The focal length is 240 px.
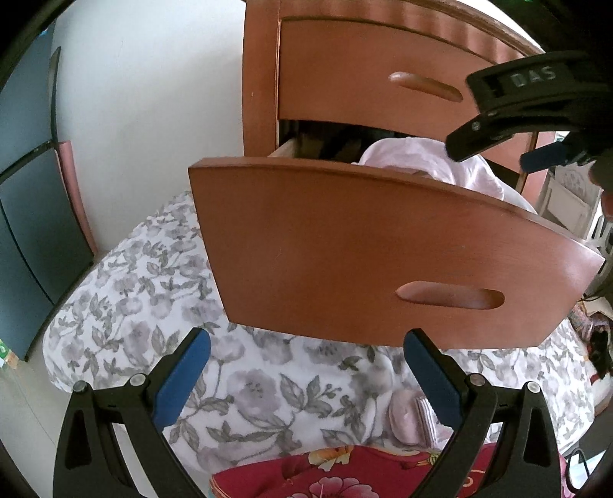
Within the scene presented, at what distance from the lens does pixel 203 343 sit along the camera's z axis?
0.11 metres

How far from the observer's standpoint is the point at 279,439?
0.21 metres

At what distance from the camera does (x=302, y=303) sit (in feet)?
0.55

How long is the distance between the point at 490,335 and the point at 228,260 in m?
0.24

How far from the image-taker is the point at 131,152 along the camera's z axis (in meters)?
0.61

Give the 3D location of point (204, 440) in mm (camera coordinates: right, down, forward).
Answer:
(-116, 203, 192)

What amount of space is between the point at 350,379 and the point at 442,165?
26.0 centimetres

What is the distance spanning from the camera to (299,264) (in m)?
0.14

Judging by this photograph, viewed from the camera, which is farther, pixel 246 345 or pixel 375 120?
pixel 246 345

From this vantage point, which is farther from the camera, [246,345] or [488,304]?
[246,345]

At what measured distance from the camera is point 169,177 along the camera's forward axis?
68.2cm

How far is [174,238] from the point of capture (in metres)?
0.48

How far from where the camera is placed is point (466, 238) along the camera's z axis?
11.1cm

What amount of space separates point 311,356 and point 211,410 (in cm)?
14.9

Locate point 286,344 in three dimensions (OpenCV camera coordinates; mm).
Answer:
(-26, 112, 307)

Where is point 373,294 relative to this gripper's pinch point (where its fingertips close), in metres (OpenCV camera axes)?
(0.045, -0.014, 0.020)

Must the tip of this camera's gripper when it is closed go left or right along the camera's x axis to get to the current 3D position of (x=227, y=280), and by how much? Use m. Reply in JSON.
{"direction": "left", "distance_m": 0.058}

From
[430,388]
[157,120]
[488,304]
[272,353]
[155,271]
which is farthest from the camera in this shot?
[157,120]

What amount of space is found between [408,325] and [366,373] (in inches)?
5.72

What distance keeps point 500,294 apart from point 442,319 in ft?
0.18

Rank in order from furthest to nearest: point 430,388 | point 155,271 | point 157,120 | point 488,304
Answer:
point 157,120
point 155,271
point 488,304
point 430,388

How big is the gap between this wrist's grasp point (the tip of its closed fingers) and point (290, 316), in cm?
5.1

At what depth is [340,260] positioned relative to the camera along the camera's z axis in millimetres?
137

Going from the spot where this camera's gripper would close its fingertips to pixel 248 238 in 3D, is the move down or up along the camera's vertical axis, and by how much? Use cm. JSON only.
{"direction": "up", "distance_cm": 4.9}

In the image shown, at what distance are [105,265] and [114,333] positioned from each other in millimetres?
225

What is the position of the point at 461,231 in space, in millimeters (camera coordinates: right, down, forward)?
(87, -17, 109)

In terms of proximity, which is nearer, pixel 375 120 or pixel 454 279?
pixel 454 279
